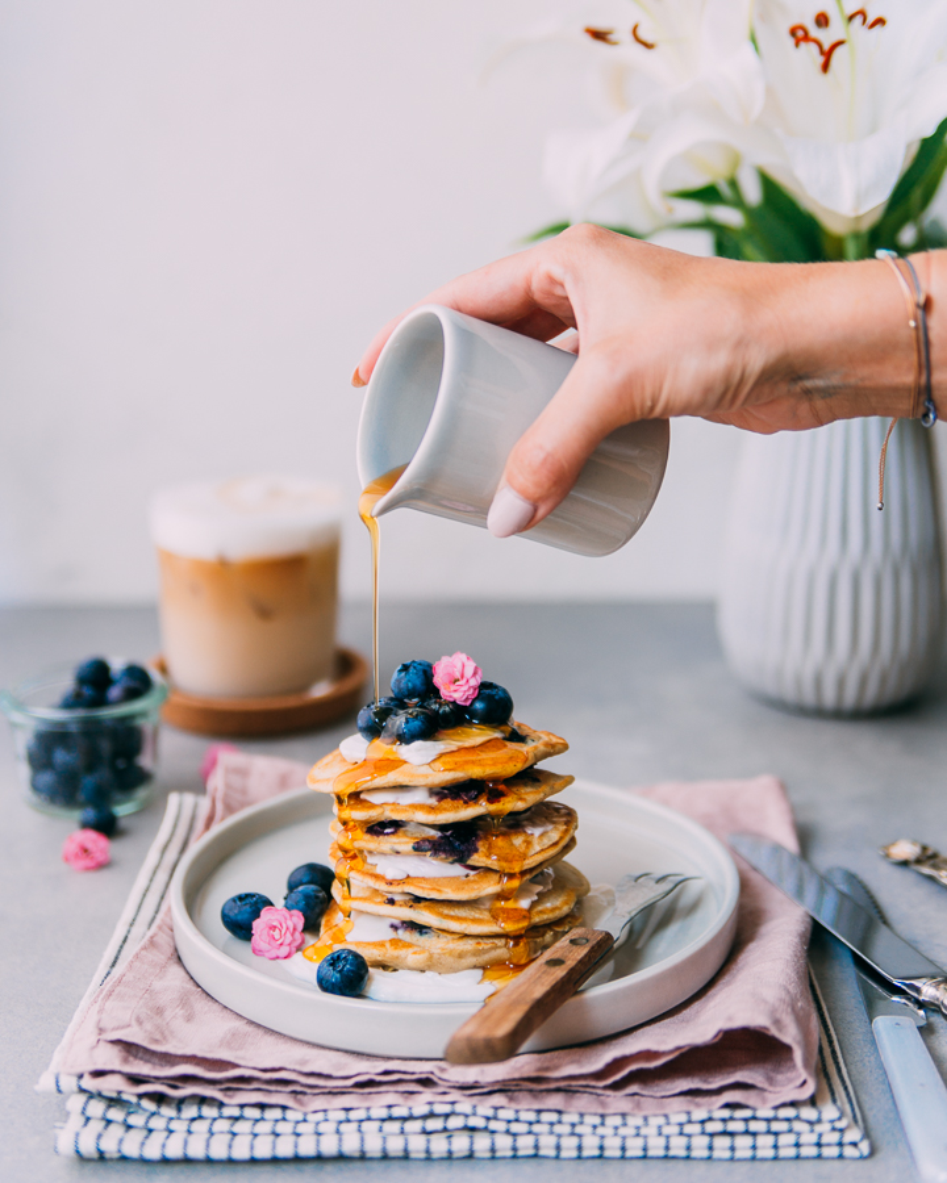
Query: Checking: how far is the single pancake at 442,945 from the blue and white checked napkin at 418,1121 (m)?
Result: 0.067m
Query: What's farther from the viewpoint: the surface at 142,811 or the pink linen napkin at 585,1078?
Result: the surface at 142,811
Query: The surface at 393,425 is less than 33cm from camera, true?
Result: no
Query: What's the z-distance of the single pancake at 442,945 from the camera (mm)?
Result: 567mm
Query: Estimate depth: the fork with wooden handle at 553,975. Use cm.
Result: 52.7cm
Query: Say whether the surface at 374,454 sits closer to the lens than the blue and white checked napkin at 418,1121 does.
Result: no
